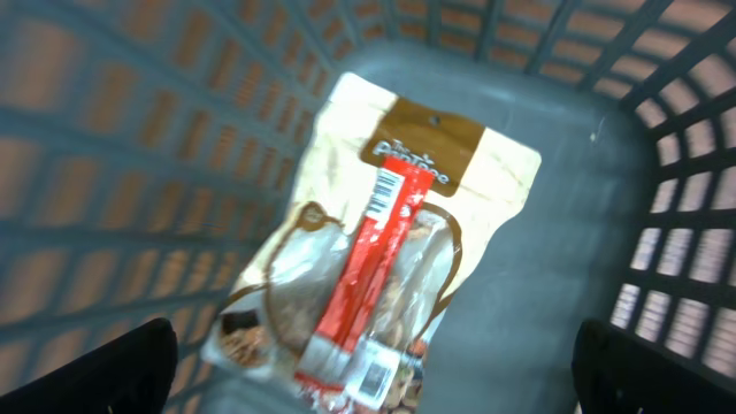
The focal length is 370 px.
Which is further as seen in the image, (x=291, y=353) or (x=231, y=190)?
(x=291, y=353)

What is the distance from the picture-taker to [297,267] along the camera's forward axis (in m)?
0.261

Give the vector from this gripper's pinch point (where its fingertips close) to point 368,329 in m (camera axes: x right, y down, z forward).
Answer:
(0.001, 0.043, 0.141)

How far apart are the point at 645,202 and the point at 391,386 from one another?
0.652 feet

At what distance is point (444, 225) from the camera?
0.805 ft

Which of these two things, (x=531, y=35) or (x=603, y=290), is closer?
(x=531, y=35)

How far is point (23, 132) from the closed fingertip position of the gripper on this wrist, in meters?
0.121

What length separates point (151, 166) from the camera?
0.160 m

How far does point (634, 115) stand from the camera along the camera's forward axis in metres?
0.237

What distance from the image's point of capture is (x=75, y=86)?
12.3cm

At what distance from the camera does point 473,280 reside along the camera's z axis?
0.851 ft

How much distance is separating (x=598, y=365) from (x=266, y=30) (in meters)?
0.200

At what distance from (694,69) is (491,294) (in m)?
0.168

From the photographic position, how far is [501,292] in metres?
0.257

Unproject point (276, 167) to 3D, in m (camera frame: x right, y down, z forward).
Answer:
(-0.062, -0.027, 0.249)

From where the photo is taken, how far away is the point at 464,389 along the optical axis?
0.255 meters

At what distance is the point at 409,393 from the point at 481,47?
0.766 feet

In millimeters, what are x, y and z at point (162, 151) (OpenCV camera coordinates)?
(-91, -25, 163)

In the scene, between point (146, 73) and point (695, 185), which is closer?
point (146, 73)

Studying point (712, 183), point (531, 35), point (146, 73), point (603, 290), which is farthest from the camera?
point (603, 290)

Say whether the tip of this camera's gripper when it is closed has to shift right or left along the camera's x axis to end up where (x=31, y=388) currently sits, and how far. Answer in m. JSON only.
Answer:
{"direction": "left", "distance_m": 0.054}

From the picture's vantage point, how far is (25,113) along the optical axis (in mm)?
113

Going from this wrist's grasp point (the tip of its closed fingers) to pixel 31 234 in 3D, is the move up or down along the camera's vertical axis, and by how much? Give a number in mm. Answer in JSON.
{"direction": "up", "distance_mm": 25}

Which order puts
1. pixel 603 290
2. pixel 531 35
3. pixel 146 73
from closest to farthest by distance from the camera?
pixel 146 73 → pixel 531 35 → pixel 603 290

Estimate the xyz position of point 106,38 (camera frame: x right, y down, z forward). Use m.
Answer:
(-0.089, -0.058, 0.126)

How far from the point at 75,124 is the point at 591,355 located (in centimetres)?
16.7

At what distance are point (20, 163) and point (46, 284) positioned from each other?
0.048 metres
